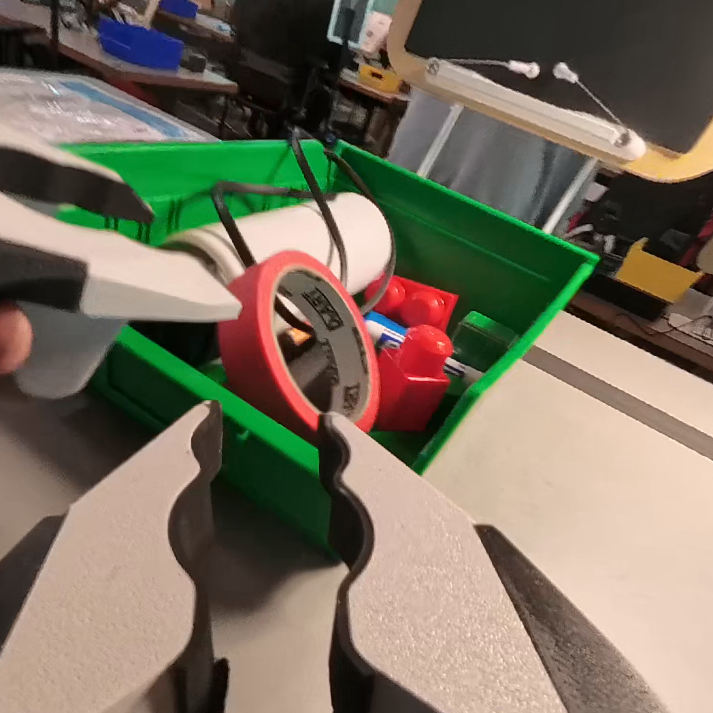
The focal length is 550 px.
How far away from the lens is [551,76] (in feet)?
1.884

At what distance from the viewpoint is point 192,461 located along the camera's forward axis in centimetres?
10.4

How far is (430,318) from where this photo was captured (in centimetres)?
42.6

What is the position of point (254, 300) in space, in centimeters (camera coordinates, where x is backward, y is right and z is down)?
(-22.1, -4.2, -1.9)

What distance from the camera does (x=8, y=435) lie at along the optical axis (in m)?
0.222

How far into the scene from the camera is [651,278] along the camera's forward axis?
1897 millimetres

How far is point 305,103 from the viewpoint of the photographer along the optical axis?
3.956 meters

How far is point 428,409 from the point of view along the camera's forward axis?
332mm

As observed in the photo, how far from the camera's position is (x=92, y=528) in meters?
0.082

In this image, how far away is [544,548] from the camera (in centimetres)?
29.0
